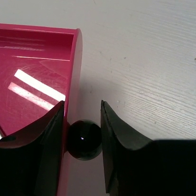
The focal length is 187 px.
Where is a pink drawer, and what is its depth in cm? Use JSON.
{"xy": [74, 63], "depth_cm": 13.5}
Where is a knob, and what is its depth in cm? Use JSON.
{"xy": [84, 141], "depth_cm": 12.8}
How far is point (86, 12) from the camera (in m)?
0.297
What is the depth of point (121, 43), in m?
0.263
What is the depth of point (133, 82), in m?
0.244
